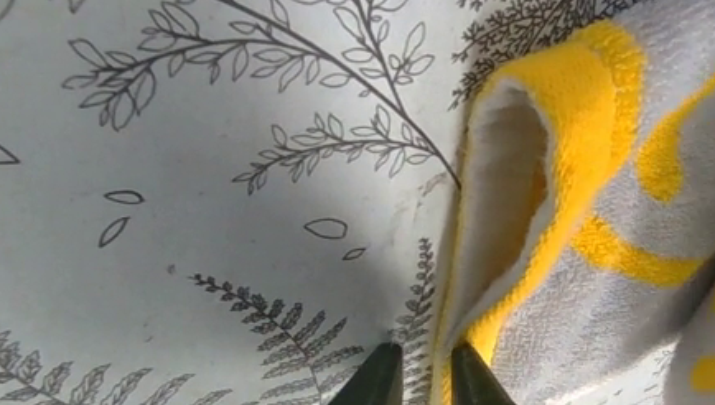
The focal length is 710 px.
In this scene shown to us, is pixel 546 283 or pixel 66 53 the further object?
pixel 546 283

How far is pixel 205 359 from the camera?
12.1 centimetres

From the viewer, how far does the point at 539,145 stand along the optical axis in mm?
123

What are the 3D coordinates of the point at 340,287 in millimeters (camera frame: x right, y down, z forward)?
(-3, 15, 128)

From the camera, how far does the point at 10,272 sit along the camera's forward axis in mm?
94

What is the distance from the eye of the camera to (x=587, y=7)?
12.0cm

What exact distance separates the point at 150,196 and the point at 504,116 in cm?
5.7

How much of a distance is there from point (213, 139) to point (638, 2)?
0.264 feet

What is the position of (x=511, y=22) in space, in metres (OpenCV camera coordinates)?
(0.025, -0.029, 0.114)

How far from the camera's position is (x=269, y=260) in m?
0.12

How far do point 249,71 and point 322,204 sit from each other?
0.03 metres

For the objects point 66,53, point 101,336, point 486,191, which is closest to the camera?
point 66,53

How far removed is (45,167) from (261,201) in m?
0.03

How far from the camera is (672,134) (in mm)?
138

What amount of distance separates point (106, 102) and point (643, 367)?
205 millimetres

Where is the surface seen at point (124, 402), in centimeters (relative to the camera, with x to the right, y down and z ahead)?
(-3.7, 3.3, 11.7)

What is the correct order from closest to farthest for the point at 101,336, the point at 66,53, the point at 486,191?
the point at 66,53 < the point at 101,336 < the point at 486,191

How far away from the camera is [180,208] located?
0.334 feet

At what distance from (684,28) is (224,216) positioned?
82mm

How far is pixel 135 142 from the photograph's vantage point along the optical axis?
9.3cm

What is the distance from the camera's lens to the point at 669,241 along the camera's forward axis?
0.16 m

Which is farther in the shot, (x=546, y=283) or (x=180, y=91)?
(x=546, y=283)

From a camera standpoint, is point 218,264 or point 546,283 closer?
point 218,264
